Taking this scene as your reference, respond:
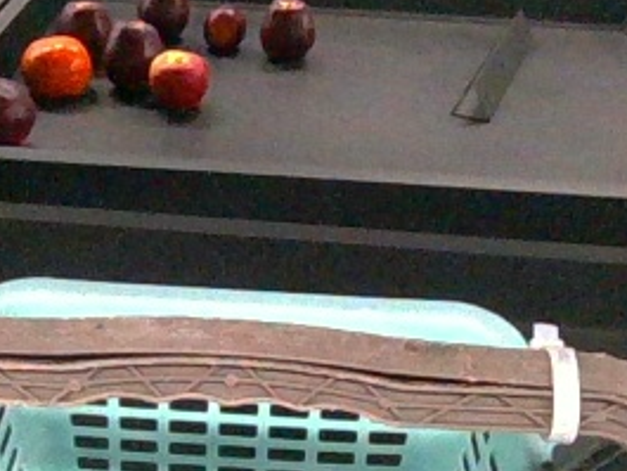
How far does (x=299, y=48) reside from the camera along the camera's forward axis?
1326 millimetres

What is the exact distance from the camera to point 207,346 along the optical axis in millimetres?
272

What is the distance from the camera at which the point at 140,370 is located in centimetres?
27.0

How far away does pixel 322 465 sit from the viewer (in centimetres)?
53.6

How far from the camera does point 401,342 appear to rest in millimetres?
284

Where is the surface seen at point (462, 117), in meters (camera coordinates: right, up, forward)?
(0.186, 0.148, 1.205)

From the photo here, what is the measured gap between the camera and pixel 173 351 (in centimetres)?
27.0

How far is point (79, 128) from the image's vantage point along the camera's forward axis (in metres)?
1.116

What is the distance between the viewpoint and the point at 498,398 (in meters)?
0.273

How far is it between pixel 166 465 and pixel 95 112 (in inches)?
28.17

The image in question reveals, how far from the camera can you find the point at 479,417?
27.2 centimetres

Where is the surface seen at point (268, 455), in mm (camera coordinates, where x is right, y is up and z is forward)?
(-26, -125, 535)

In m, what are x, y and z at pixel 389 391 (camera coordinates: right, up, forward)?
(0.022, -0.045, 0.273)
